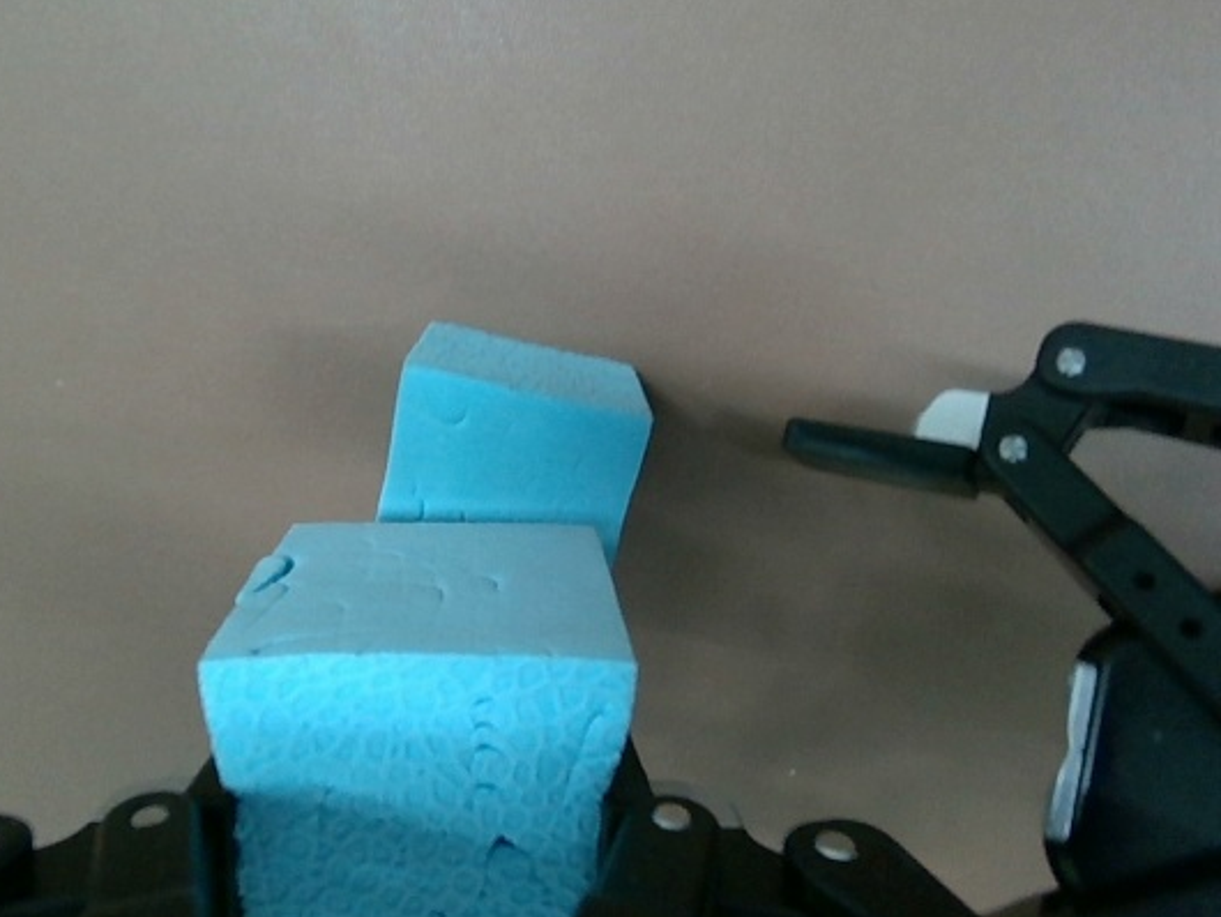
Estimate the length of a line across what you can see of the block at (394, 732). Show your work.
Physical size ~ 5.6 cm
Opposite edges: (210, 732), (625, 732)
Size in pixels = 625 - 210 = 415 px
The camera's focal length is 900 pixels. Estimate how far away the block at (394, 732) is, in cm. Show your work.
Depth = focal length * physical size / size in pixels = 900 * 5.6 / 415 = 12.1 cm
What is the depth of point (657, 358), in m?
0.255
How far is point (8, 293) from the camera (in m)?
0.260
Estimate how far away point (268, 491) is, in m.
0.271
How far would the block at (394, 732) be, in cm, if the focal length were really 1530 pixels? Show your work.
Depth = focal length * physical size / size in pixels = 1530 * 5.6 / 415 = 20.6 cm
